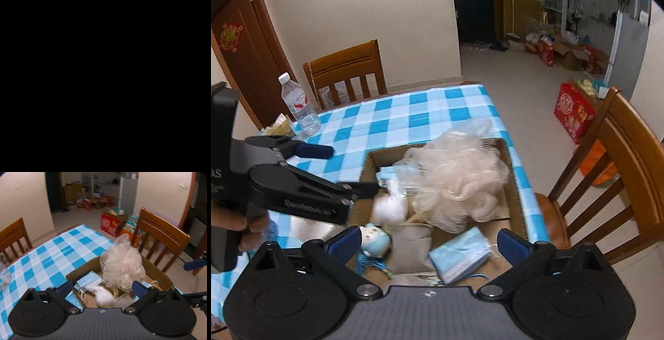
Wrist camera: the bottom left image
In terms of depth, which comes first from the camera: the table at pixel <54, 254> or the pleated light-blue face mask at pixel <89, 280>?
pleated light-blue face mask
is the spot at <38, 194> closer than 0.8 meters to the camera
No
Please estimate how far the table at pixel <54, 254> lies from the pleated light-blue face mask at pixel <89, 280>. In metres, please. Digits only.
0.244
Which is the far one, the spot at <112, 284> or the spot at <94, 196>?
spot at <94, 196>
